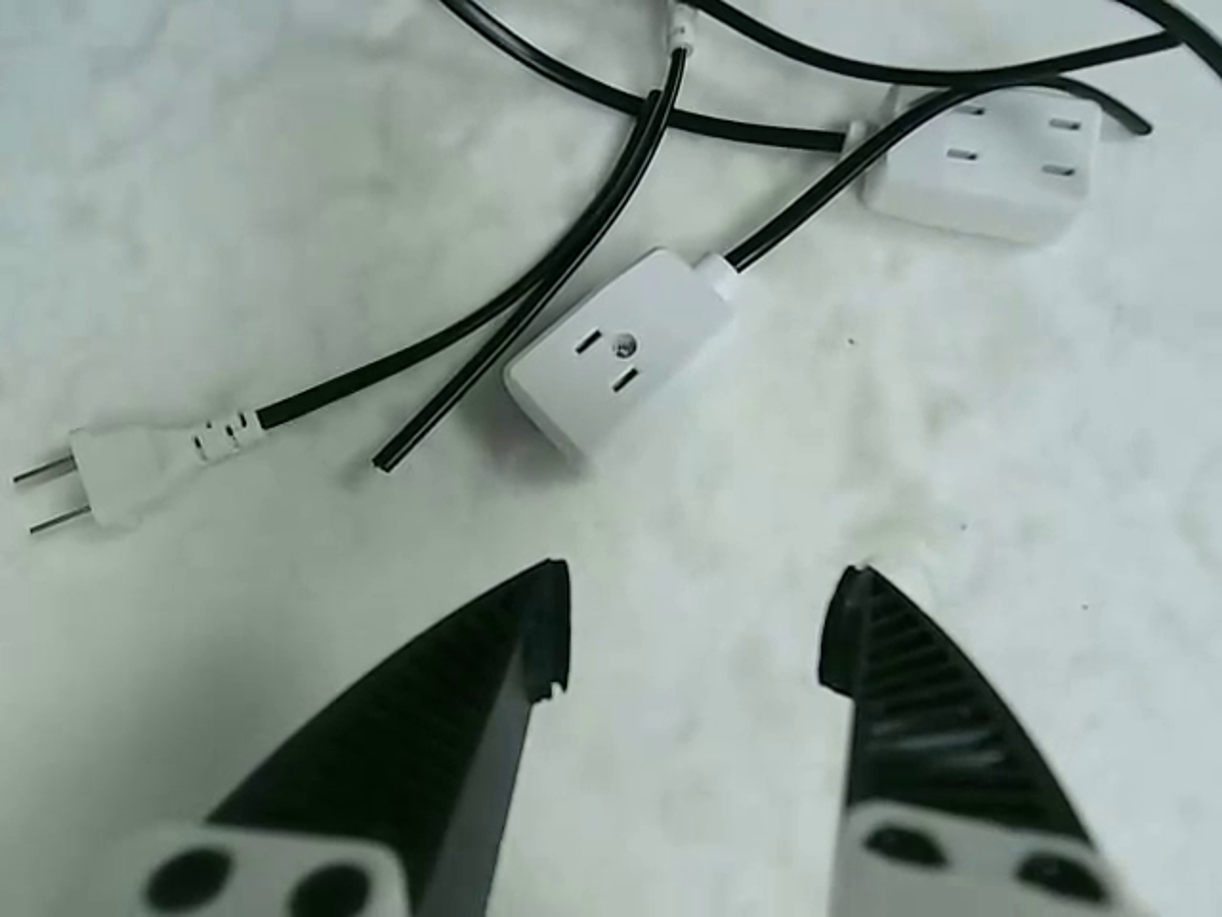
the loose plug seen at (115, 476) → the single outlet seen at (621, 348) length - 11.6 cm
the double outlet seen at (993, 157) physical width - 4.2 cm
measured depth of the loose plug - 19.3 cm
